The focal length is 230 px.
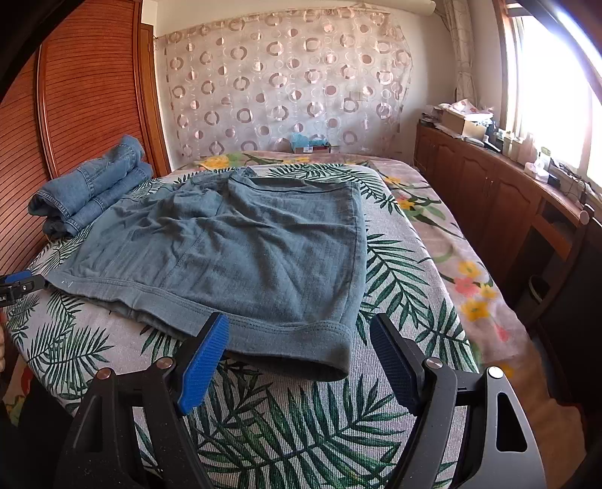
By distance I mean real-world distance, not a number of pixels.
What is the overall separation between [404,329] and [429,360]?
88 millimetres

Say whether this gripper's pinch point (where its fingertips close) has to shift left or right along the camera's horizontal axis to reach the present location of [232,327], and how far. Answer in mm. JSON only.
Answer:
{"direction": "left", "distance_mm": 49}

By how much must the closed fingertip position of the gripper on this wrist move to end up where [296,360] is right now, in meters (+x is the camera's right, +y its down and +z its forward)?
(-0.003, 0.031, 0.012)

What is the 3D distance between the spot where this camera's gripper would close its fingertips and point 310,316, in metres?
0.036

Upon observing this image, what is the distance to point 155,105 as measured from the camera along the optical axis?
157.7 centimetres

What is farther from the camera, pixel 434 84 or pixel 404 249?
pixel 434 84

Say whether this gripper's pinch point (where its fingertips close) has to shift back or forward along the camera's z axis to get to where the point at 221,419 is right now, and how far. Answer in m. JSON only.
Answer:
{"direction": "back", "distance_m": 0.020}

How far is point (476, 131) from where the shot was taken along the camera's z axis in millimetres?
1078

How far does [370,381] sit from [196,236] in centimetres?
22.6

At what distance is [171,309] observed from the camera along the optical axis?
6.63 inches

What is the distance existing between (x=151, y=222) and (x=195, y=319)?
0.194 m

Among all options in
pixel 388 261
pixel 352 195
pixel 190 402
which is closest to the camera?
pixel 190 402

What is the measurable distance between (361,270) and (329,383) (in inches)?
3.93

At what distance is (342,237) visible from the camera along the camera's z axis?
0.237m

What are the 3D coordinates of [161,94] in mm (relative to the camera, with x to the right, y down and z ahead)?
(-1341, -1579, 1552)

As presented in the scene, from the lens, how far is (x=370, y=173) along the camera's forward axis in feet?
1.329

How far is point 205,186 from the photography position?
33.6cm

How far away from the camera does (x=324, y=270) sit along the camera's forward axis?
20.3cm

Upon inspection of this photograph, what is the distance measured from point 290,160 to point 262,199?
1090 millimetres

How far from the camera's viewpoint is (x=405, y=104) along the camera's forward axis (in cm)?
157.3

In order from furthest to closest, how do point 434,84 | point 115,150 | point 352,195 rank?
point 434,84
point 115,150
point 352,195

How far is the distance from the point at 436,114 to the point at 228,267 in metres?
2.070

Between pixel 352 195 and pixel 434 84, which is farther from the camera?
pixel 434 84

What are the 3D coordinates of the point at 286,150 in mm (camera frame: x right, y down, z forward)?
(-116, -966, 1967)

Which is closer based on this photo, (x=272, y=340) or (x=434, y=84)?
(x=272, y=340)

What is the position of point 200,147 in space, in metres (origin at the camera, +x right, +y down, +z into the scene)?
(-0.961, -1.064, 1.949)

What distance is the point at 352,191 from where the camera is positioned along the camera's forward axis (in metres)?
0.321
